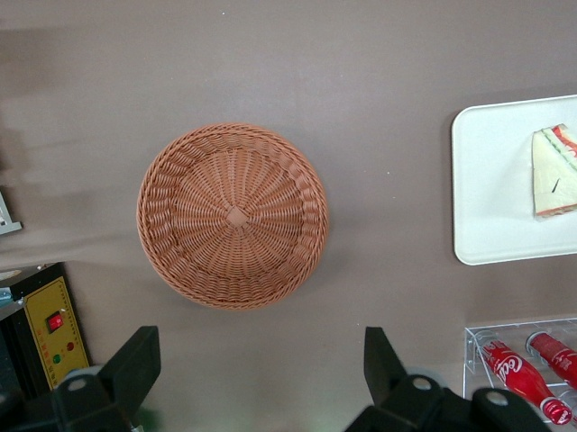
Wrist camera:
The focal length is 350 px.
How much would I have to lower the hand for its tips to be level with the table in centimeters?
roughly 43.0 cm
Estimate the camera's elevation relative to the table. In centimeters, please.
roughly 58.0 cm
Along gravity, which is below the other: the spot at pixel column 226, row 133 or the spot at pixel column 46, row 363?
the spot at pixel column 226, row 133
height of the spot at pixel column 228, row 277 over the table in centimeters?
roughly 1.6 cm
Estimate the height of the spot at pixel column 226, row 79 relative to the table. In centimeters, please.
roughly 0.0 cm
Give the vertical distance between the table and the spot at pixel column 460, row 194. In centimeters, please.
roughly 0.0 cm
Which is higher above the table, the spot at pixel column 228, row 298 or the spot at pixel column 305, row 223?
the spot at pixel column 228, row 298
